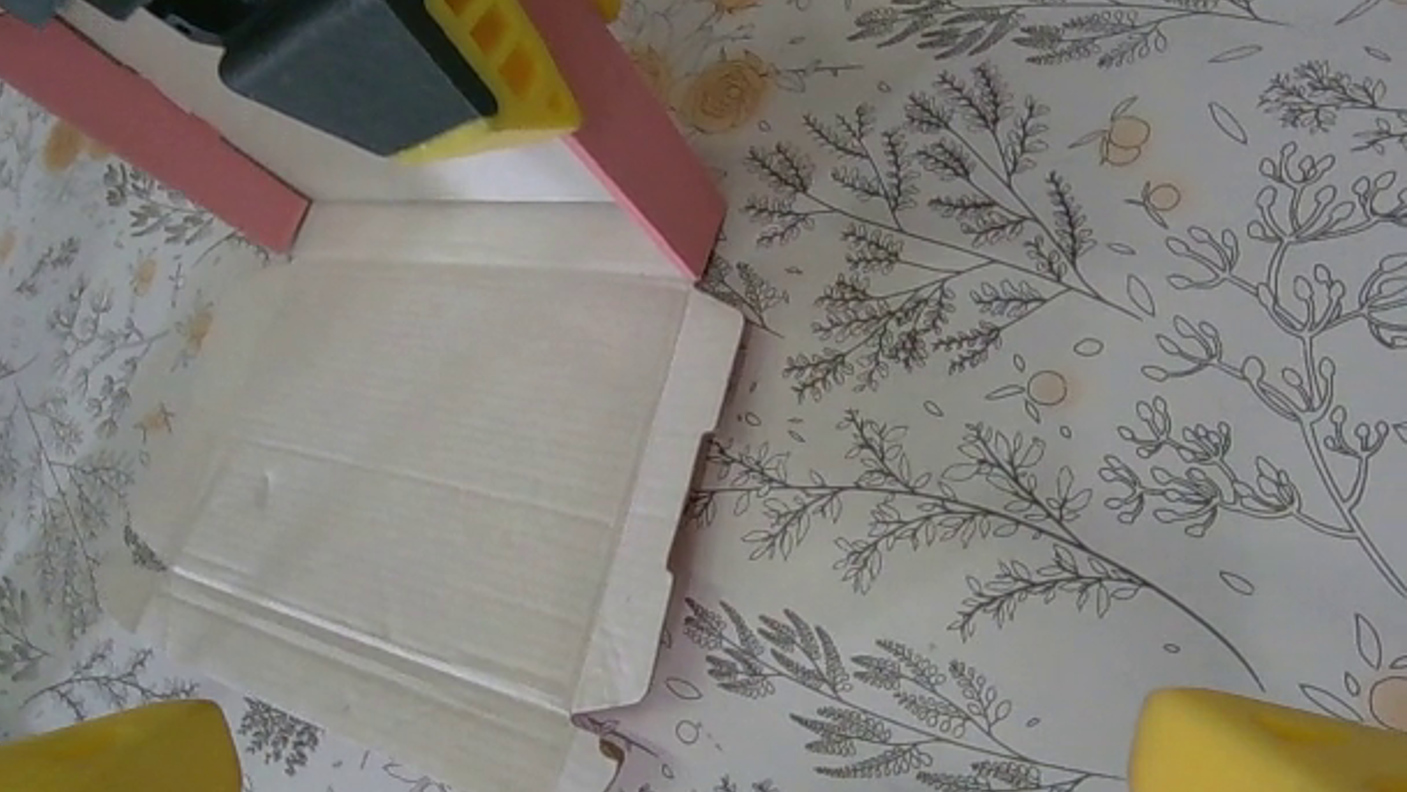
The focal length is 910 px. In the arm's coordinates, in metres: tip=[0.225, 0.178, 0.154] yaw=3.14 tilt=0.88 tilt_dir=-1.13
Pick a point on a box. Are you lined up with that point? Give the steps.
Box: at (436, 464)
Where the gripper would land if lowered straight down: (958, 714)
Gap right in the image ≈ -0.153 m
Gap up in the image ≈ 0.079 m
Image right, in the arm's axes = (cos(yaw), sin(yaw)) = (cos(3.14), sin(3.14)) = (-1.000, 0.002)
Image up, in the arm's axes = (-sin(yaw), cos(yaw)) = (-0.002, -1.000)
Move = gap right × image right + gap up × image up = -0.153 × (-1.000, 0.002) + 0.079 × (-0.002, -1.000) = (0.153, -0.079) m
Goal = tip + move = (0.225, 0.178) + (0.153, -0.079) = (0.378, 0.099) m
Distance to move = √(0.153² + (-0.079)²) = 0.172 m
Lined up (within 0.02 m)? 0.172 ≥ 0.02, so no
